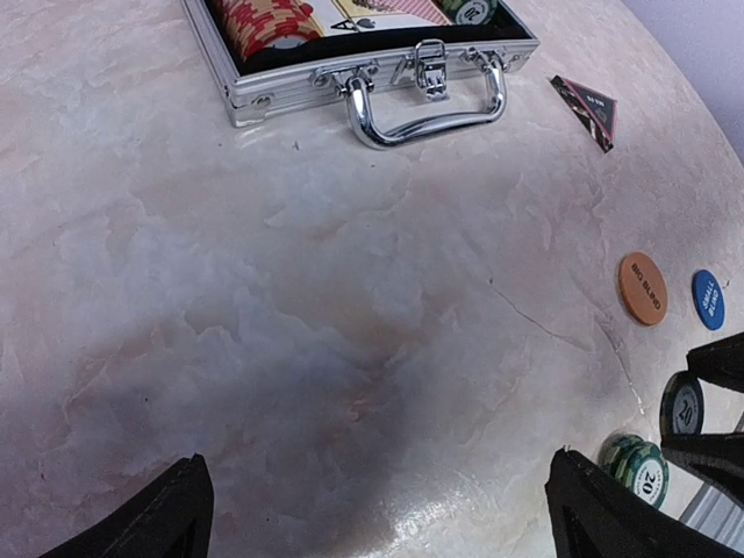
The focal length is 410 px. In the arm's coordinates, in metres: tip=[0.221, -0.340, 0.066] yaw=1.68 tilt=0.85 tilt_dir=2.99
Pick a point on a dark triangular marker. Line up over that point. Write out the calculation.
Dark triangular marker: at (595, 109)
Going straight down, the gripper lands at: (333, 462)
Gap right in the picture ~ 0.188 m
Gap up in the picture ~ 0.221 m
Picture right, in the arm's axes = (cos(yaw), sin(yaw)) = (cos(1.68), sin(1.68)) = (-0.109, 0.994)
Picture up, in the arm's axes = (-sin(yaw), cos(yaw)) = (-0.994, -0.109)
Move = gap right * picture right + gap up * picture up = 0.188 * (-0.109, 0.994) + 0.221 * (-0.994, -0.109) = (-0.240, 0.163) m
New position = tip + move = (0.221, -0.340) + (-0.240, 0.163) = (-0.019, -0.177) m
Length of the move = sqrt((-0.240)**2 + 0.163**2) = 0.290 m
Lined up before the move (within 0.02 m)? 0.290 >= 0.02, so no
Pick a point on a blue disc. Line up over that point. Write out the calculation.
Blue disc: at (706, 290)
Going straight down, the gripper lands at: (333, 462)
Gap right in the picture ~ 0.284 m
Gap up in the picture ~ 0.088 m
Picture right, in the arm's axes = (cos(yaw), sin(yaw)) = (cos(1.68), sin(1.68)) = (-0.109, 0.994)
Picture up, in the arm's axes = (-sin(yaw), cos(yaw)) = (-0.994, -0.109)
Move = gap right * picture right + gap up * picture up = 0.284 * (-0.109, 0.994) + 0.088 * (-0.994, -0.109) = (-0.118, 0.273) m
New position = tip + move = (0.221, -0.340) + (-0.118, 0.273) = (0.103, -0.067) m
Length of the move = sqrt((-0.118)**2 + 0.273**2) = 0.297 m
Lined up before the move (within 0.02 m)? 0.297 >= 0.02, so no
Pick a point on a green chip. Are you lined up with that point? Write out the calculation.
Green chip: at (682, 403)
Going straight down, the gripper lands at: (333, 462)
Gap right in the picture ~ 0.139 m
Gap up in the picture ~ 0.010 m
Picture right, in the arm's axes = (cos(yaw), sin(yaw)) = (cos(1.68), sin(1.68)) = (-0.109, 0.994)
Picture up, in the arm's axes = (-sin(yaw), cos(yaw)) = (-0.994, -0.109)
Move = gap right * picture right + gap up * picture up = 0.139 * (-0.109, 0.994) + 0.010 * (-0.994, -0.109) = (-0.025, 0.137) m
New position = tip + move = (0.221, -0.340) + (-0.025, 0.137) = (0.196, -0.203) m
Length of the move = sqrt((-0.025)**2 + 0.137**2) = 0.139 m
Lined up (within 0.02 m)? 0.139 >= 0.02, so no
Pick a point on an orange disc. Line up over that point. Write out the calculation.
Orange disc: at (642, 279)
Going straight down, the gripper lands at: (333, 462)
Gap right in the picture ~ 0.194 m
Gap up in the picture ~ 0.089 m
Picture right, in the arm's axes = (cos(yaw), sin(yaw)) = (cos(1.68), sin(1.68)) = (-0.109, 0.994)
Picture up, in the arm's axes = (-sin(yaw), cos(yaw)) = (-0.994, -0.109)
Move = gap right * picture right + gap up * picture up = 0.194 * (-0.109, 0.994) + 0.089 * (-0.994, -0.109) = (-0.110, 0.183) m
New position = tip + move = (0.221, -0.340) + (-0.110, 0.183) = (0.111, -0.157) m
Length of the move = sqrt((-0.110)**2 + 0.183**2) = 0.214 m
Lined up before the move (within 0.02 m)? 0.214 >= 0.02, so no
